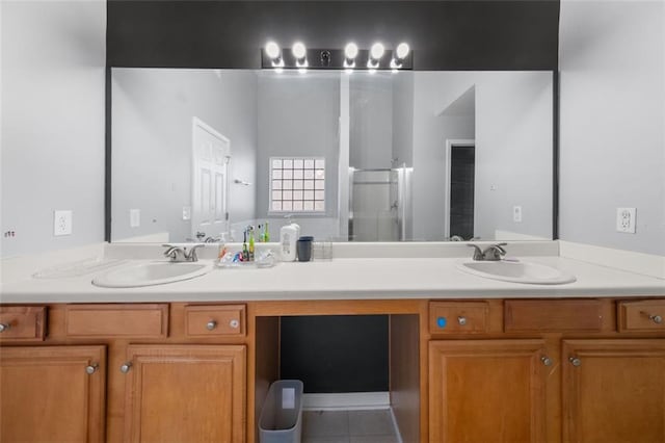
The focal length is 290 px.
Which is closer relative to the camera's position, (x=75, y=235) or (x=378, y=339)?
(x=75, y=235)

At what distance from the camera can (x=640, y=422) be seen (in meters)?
1.06

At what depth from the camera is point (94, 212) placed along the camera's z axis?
4.95 feet

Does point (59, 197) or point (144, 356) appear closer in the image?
point (144, 356)

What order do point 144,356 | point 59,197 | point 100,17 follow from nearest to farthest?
point 144,356, point 59,197, point 100,17

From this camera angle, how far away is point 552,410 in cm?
106

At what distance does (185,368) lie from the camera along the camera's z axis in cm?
102

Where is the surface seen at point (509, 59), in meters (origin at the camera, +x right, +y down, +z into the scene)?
(1.02, -0.93, 1.68)

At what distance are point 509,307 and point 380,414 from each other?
1.13 m

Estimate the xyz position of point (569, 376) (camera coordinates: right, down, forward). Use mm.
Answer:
(866, 567, 1061)

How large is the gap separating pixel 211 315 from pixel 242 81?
131 cm

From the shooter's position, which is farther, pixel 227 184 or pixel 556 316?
pixel 227 184

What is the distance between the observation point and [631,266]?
1.27 m

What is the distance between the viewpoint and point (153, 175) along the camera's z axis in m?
1.64

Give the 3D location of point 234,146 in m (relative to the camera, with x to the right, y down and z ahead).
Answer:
(-0.59, -0.45, 1.74)

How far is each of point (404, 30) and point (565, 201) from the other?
133cm

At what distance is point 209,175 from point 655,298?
2.09m

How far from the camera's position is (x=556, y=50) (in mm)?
1678

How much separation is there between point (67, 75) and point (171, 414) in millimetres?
1520

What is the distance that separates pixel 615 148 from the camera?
1333mm

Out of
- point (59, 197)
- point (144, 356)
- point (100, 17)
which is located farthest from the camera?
point (100, 17)

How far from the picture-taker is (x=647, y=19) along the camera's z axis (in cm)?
120

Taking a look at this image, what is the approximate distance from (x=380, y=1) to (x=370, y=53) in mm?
310
